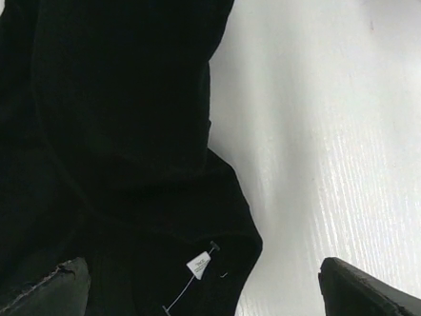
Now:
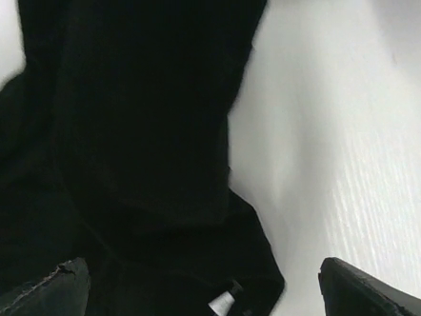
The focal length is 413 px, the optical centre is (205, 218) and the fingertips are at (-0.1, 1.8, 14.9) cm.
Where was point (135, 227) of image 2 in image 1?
[114, 180]
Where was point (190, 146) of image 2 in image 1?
[169, 97]
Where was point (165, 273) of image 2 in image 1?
[142, 228]
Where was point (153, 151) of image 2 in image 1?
[133, 101]
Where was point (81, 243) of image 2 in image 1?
[59, 199]
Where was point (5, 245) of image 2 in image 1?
out of view
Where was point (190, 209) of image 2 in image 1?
[169, 163]
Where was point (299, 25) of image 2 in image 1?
out of view
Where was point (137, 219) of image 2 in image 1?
[116, 171]
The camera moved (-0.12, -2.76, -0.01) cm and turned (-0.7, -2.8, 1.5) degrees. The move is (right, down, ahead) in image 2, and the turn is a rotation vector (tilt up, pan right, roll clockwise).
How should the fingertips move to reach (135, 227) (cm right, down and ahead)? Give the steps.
In image 1: (114, 180)
Lens distortion: small
Without the rotation = (114, 180) rotated by (0.7, 2.8, -1.5) degrees = (134, 177)
Parallax in y = 177 - 227 = -50 px
Pixels from centre = 177 - 218 = -41 px
Depth = (focal length · move down - pixels from centre · move ahead) / parallax = (413 · (-2.76) - (-41) · (-0.01)) / (-50) = (-1139.88 - 0.41) / (-50) = -1140.29 / (-50) = 22.8 cm
Right of the camera = (x - centre x) · depth / focal length = (135 - 205) · 22.8 / 413 = -3.9 cm
Down from the camera = (y - centre y) · depth / focal length = (227 - 218) · 22.8 / 413 = 0.5 cm
Offset = (right, down, depth) - fingertips = (-3.9, 0.5, 22.8) - (-0.1, 1.8, 14.9) = (-3.8, -1.3, 7.9) cm
Would closing now pinch that exact spot? no
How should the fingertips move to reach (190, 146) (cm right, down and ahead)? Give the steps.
In image 1: (169, 97)
Lens distortion: small
Without the rotation = (169, 97) rotated by (0.7, 2.8, -1.5) degrees = (186, 93)
Parallax in y = 93 - 146 = -53 px
Pixels from centre = 93 - 218 = -125 px
Depth = (focal length · move down - pixels from centre · move ahead) / parallax = (413 · (-2.76) - (-125) · (-0.01)) / (-53) = (-1139.88 - 1.25) / (-53) = -1141.13 / (-53) = 21.5 cm
Right of the camera = (x - centre x) · depth / focal length = (190 - 205) · 21.5 / 413 = -0.8 cm
Down from the camera = (y - centre y) · depth / focal length = (146 - 218) · 21.5 / 413 = -3.7 cm
Offset = (right, down, depth) - fingertips = (-0.8, -3.7, 21.5) - (-0.1, 1.8, 14.9) = (-0.7, -5.5, 6.6) cm
Would closing now pinch that exact spot? no
